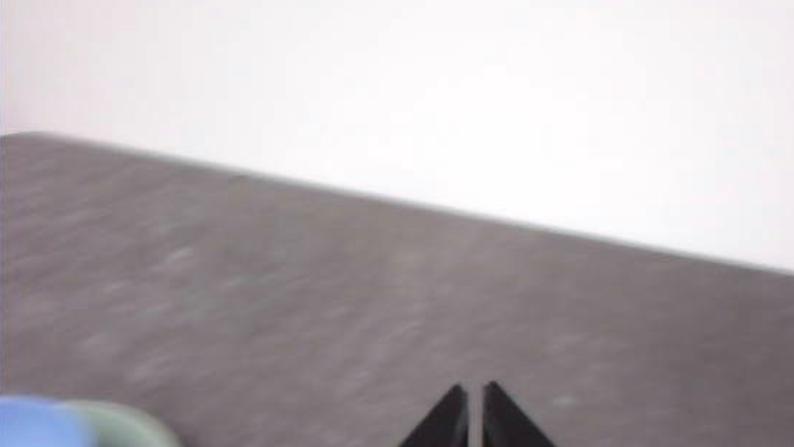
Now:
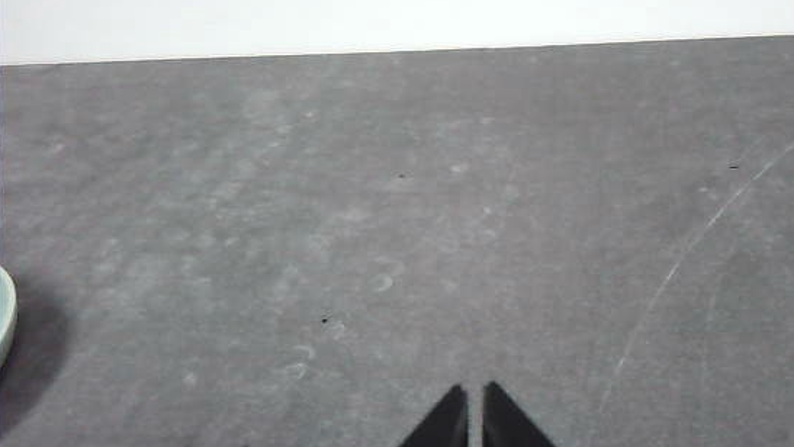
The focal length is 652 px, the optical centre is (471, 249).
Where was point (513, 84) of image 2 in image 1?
[633, 297]
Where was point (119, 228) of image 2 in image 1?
[272, 395]
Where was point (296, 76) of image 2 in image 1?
[440, 236]
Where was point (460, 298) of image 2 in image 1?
out of view
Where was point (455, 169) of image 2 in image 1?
[563, 397]
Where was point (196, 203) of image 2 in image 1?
[337, 381]
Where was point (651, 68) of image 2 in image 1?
[771, 309]
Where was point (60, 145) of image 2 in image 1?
[236, 278]
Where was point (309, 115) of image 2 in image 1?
[445, 292]
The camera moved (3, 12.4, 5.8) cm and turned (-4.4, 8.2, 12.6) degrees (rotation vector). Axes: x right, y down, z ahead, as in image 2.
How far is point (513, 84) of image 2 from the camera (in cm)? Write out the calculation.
Same point in image 1: (633, 297)
Lens distortion: small
Without the rotation = (633, 297) rotated by (4.4, -8.2, -12.6) degrees = (538, 221)
Disparity in y = 221 - 84 = 137 px
Pixels from centre = 221 - 249 = -28 px
Depth = (focal length × move down - pixels from centre × move ahead) / disparity = (652 × 12.4 - (-28) × 5.8) / 137 = (8084.8 - (-162.4)) / 137 = 8247.2 / 137 = 60.2 cm
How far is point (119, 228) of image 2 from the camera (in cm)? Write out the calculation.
Same point in image 1: (272, 395)
Lens distortion: small
Without the rotation = (272, 395) rotated by (4.4, -8.2, -12.6) degrees = (203, 401)
Disparity in y = 401 - 228 = 173 px
Pixels from centre = 401 - 249 = 152 px
Depth = (focal length × move down - pixels from centre × move ahead) / disparity = (652 × 12.4 - 152 × 5.8) / 173 = (8084.8 - 881.6) / 173 = 7203.2 / 173 = 41.6 cm
